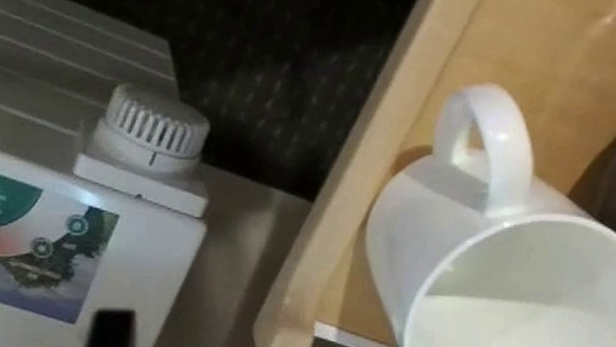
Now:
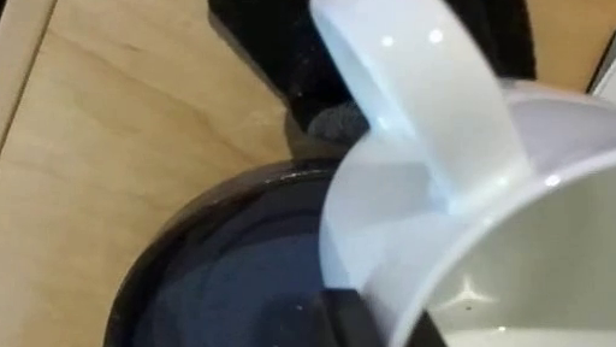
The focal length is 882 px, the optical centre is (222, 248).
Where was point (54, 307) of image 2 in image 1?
hidden
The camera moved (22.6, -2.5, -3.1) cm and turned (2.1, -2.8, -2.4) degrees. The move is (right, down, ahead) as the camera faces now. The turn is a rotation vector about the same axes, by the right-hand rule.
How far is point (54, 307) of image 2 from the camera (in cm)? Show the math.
Match in image 1: hidden, so can't triangulate
Depth ≈ 44.1 cm
